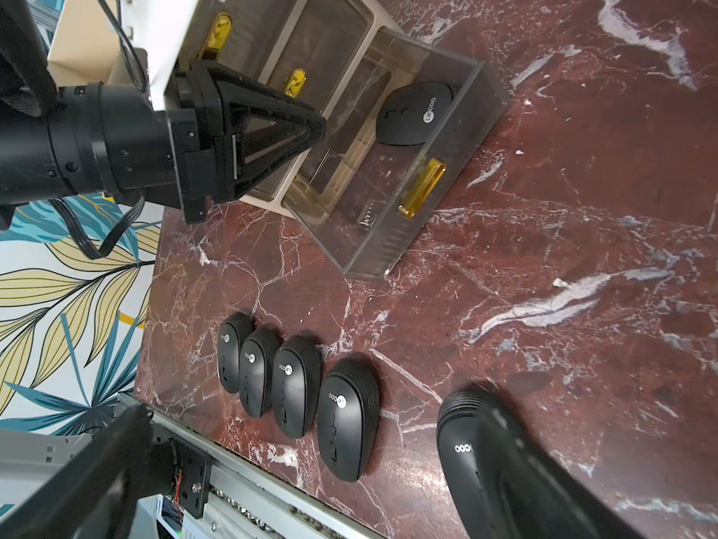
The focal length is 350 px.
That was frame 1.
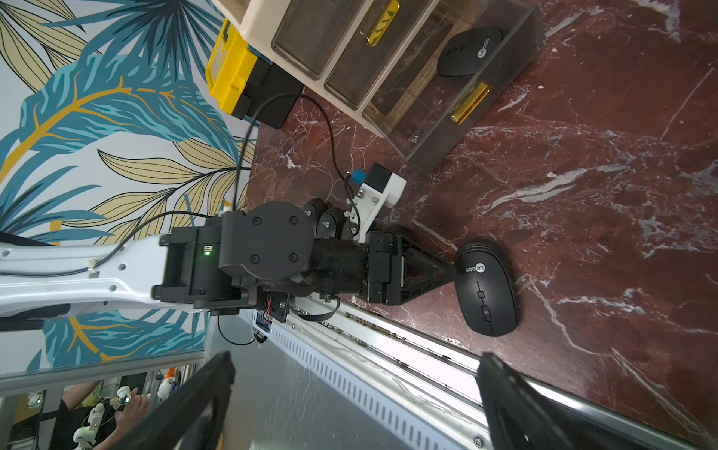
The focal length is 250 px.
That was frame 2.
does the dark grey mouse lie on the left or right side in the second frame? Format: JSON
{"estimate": "right"}
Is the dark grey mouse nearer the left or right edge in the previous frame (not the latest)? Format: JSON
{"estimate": "left"}
